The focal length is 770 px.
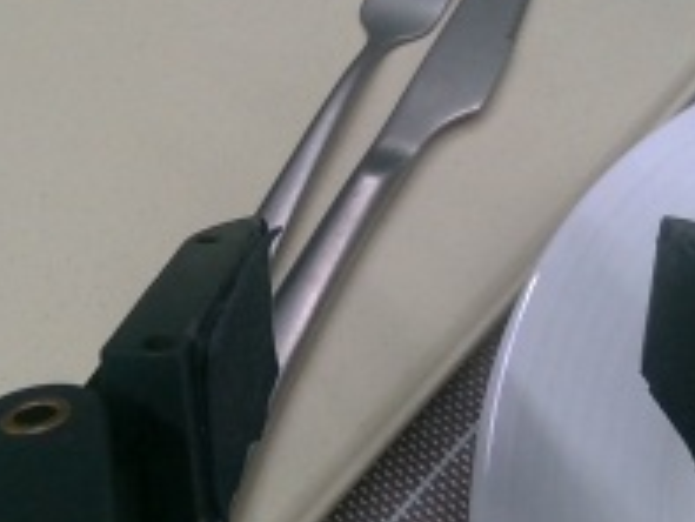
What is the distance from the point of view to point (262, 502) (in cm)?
15.3

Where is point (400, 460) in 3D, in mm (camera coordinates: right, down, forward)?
(11, 41, 160)

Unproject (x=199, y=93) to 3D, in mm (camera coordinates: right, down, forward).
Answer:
(-40, -46, 211)

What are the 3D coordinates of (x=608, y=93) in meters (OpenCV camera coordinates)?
(0.068, -0.043, 0.194)

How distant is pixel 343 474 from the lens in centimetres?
14.5

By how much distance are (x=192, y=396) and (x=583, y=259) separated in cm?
8.7

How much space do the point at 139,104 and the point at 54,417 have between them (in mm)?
156

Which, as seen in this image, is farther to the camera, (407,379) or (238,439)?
(407,379)

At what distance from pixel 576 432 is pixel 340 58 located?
0.127 meters

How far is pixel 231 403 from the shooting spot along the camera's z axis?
0.271ft

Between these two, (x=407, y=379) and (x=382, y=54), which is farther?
(x=382, y=54)

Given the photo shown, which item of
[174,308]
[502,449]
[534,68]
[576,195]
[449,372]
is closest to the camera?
[174,308]

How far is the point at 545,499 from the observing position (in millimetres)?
120

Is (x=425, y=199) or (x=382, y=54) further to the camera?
(x=382, y=54)

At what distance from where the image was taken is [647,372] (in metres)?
0.100

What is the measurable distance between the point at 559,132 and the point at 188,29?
0.110 meters

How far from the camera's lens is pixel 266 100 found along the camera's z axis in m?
0.207

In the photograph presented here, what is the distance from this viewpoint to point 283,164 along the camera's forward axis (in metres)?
0.196

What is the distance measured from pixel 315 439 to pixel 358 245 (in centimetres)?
4.5

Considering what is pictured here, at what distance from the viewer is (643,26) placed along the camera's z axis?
0.674 feet

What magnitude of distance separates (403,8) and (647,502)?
5.89 inches

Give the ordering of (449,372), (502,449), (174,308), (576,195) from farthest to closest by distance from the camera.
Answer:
1. (576,195)
2. (449,372)
3. (502,449)
4. (174,308)

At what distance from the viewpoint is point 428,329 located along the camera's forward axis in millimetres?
166
